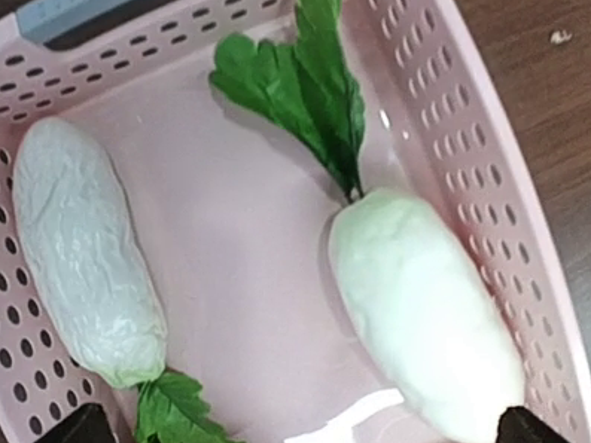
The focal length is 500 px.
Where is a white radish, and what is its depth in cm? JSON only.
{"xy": [423, 312], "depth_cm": 17.9}
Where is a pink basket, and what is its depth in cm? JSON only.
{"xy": [231, 208], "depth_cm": 23.4}
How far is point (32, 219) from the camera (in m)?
0.189
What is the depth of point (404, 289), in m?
0.181
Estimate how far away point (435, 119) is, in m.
0.201
